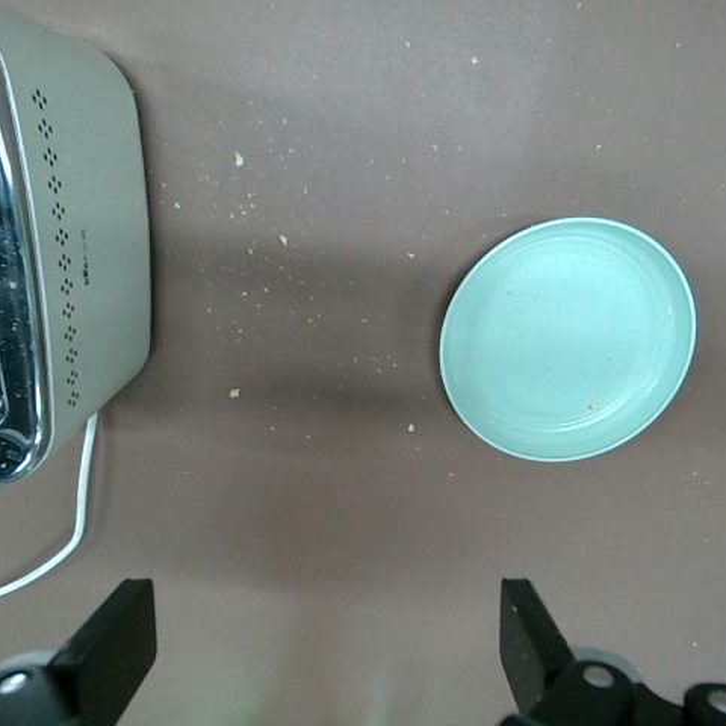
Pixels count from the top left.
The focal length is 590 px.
If I nudge the toaster horizontally to increase its separation from the gripper, does it move left or right?
left
To bring the toaster within the gripper's grasp, should the gripper travel toward the camera image's left side?
yes
